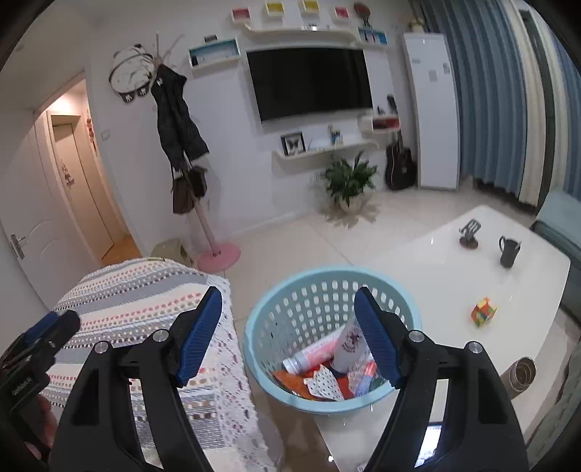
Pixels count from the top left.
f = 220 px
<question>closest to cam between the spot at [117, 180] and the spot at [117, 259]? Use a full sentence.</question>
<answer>Of the spot at [117, 180] and the spot at [117, 259], the shallower in depth is the spot at [117, 180].</answer>
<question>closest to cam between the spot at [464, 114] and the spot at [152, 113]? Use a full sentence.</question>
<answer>Of the spot at [464, 114] and the spot at [152, 113], the shallower in depth is the spot at [152, 113].</answer>
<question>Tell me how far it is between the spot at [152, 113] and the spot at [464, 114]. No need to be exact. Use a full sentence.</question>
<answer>The vector from the spot at [152, 113] to the spot at [464, 114] has a length of 2.8 m.</answer>
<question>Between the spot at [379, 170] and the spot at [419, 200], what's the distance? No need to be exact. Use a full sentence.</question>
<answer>The actual distance between the spot at [379, 170] and the spot at [419, 200] is close to 0.5 m.</answer>
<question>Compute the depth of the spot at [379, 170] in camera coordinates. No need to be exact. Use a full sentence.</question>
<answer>The camera depth at the spot at [379, 170] is 2.1 m.</answer>
